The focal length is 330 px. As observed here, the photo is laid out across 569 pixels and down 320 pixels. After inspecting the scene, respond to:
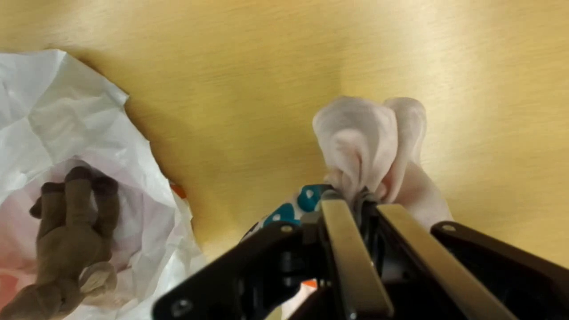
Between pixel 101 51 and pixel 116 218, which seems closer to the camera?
pixel 101 51

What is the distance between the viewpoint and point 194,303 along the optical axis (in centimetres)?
8.1

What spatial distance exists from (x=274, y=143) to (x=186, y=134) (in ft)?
0.366

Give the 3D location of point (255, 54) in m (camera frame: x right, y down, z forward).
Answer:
(-0.035, -0.123, 0.373)

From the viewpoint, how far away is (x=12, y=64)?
0.341 metres

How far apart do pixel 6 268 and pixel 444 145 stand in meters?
0.631

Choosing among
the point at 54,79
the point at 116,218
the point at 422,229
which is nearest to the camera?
the point at 422,229

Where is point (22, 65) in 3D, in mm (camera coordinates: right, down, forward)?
(-277, -102, 344)

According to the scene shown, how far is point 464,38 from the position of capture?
1.160ft

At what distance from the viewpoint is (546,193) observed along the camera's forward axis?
0.413 meters

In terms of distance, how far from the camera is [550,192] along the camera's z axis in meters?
0.413

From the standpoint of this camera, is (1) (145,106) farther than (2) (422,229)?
Yes

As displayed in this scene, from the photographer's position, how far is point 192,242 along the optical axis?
15.61 inches

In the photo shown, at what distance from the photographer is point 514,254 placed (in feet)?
0.352

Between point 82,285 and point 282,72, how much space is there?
1.047ft

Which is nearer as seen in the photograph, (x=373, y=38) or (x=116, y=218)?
(x=373, y=38)

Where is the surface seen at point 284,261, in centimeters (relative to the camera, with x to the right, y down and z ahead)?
(0.0, 3.5, 11.5)

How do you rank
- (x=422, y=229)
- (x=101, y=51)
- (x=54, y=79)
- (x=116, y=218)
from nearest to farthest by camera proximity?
(x=422, y=229) < (x=54, y=79) < (x=101, y=51) < (x=116, y=218)

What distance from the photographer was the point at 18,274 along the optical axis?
47.9 centimetres

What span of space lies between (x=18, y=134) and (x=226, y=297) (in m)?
0.312

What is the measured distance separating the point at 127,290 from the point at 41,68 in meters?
0.324

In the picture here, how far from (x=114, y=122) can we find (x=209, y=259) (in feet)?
0.756

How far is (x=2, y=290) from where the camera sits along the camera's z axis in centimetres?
45.0
